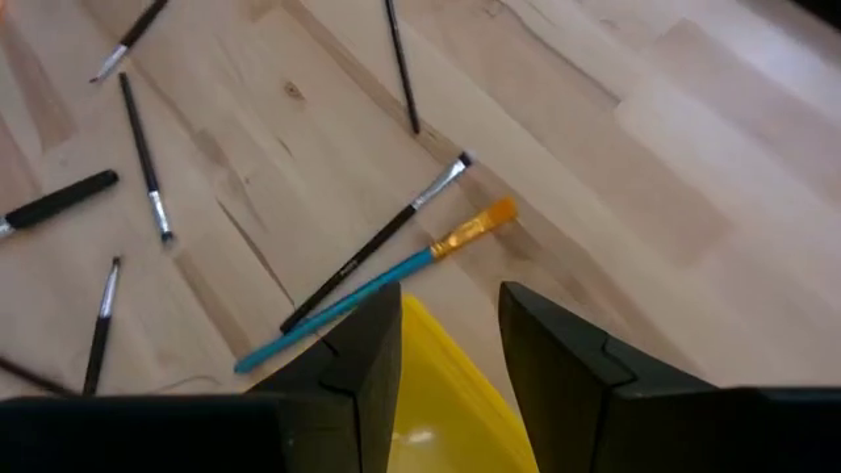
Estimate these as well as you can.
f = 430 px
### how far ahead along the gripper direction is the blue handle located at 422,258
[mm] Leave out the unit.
130

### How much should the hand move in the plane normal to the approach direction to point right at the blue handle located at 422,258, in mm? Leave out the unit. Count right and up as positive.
[-9, -42]

